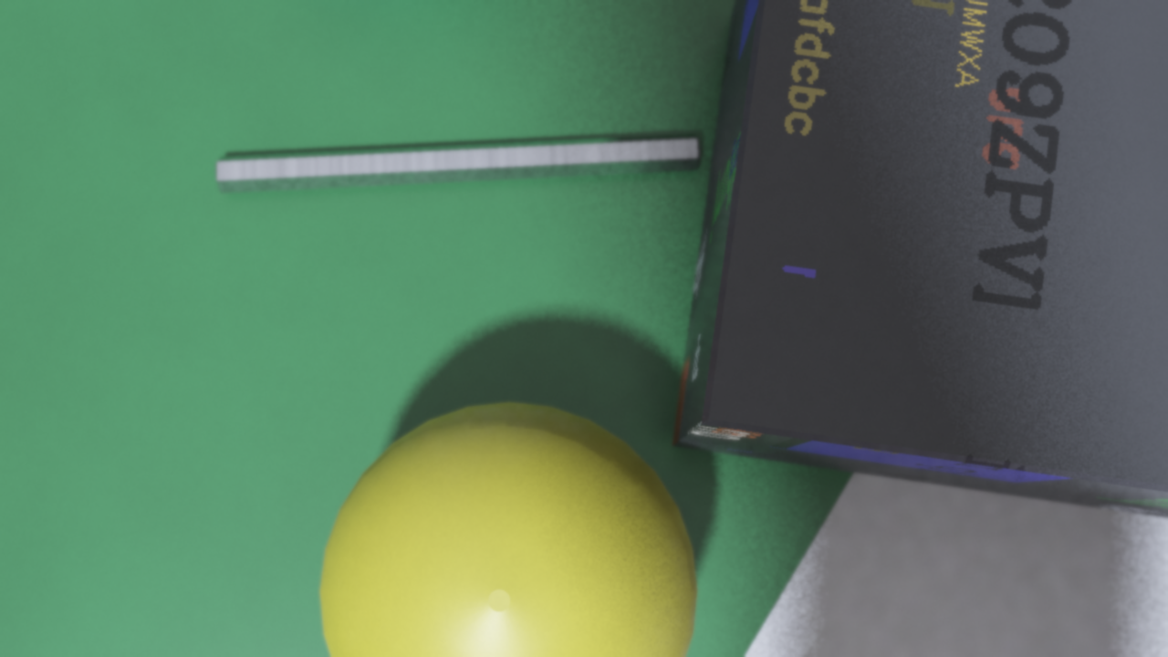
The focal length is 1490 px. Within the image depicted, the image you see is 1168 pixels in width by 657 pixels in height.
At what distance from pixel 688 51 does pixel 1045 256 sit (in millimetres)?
92

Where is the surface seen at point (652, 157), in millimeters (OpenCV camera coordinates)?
(12, -30, 258)

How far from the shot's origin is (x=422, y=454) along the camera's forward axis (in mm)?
212

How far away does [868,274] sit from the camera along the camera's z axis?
0.194 m

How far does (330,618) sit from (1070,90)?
126mm

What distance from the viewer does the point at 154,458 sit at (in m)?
0.257

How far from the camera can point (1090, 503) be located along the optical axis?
0.798ft

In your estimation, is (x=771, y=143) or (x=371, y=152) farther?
(x=371, y=152)

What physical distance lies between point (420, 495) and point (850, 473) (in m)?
0.085

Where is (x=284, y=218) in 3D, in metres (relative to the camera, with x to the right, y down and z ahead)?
(-0.053, -0.019, 0.262)

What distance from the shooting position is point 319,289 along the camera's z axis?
26.1 cm

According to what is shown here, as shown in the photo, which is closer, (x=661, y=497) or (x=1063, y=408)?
(x=1063, y=408)

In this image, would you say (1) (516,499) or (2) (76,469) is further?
(2) (76,469)

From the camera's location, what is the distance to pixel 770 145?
0.643ft

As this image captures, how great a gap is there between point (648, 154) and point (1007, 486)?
0.082 m

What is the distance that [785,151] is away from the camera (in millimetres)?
196

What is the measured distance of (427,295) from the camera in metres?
0.261

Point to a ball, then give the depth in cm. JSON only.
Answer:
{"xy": [508, 545], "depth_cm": 20.0}
